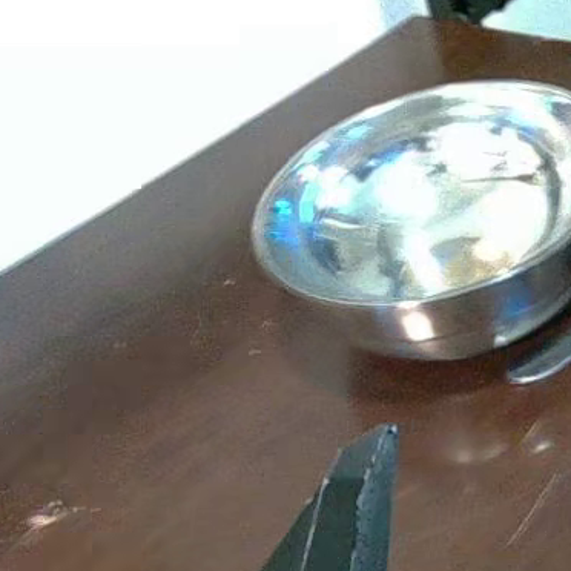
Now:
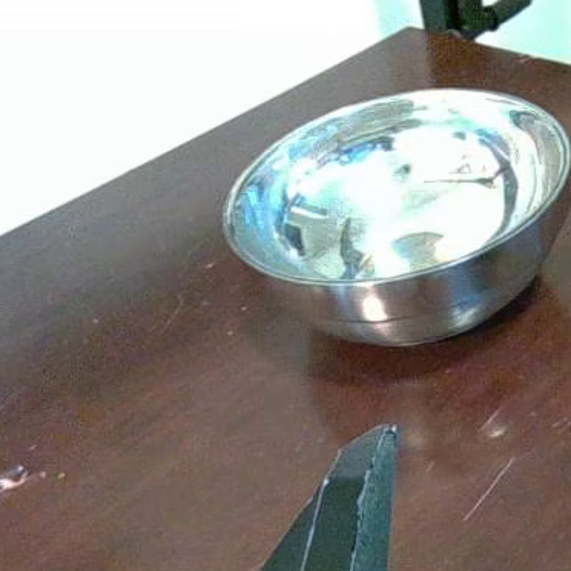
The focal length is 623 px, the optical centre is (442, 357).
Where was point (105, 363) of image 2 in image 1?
[131, 388]
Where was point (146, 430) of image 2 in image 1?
[179, 459]
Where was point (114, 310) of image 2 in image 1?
[136, 332]
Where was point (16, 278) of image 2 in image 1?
[34, 302]
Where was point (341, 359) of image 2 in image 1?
[375, 374]
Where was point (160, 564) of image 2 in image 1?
out of view
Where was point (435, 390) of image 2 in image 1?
[477, 403]
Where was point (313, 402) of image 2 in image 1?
[351, 422]
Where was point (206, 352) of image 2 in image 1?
[234, 372]
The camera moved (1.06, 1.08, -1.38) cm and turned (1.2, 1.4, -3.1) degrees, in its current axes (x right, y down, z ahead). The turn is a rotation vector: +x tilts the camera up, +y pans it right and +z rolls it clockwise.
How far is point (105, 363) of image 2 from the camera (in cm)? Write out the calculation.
Match in image 1: (131, 388)
Lens distortion: small
Without the rotation = (131, 388) rotated by (-1.2, -1.4, 3.1) degrees = (110, 384)
Disparity in y = 384 - 363 = 21 px
Pixels from centre = 384 - 357 = 27 px
Depth = (focal length · move down - pixels from centre · move ahead) / disparity = (623 · 1.08 - 27 · (-1.38)) / 21 = (672.84 - (-37.26)) / 21 = 710.1 / 21 = 33.8 cm
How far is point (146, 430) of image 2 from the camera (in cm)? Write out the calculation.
Match in image 1: (179, 459)
Lens distortion: small
Without the rotation = (179, 459) rotated by (-1.2, -1.4, 3.1) degrees = (154, 459)
Disparity in y = 459 - 430 = 29 px
Pixels from centre = 459 - 357 = 102 px
Depth = (focal length · move down - pixels from centre · move ahead) / disparity = (623 · 1.08 - 102 · (-1.38)) / 29 = (672.84 - (-140.76)) / 29 = 813.6 / 29 = 28.1 cm
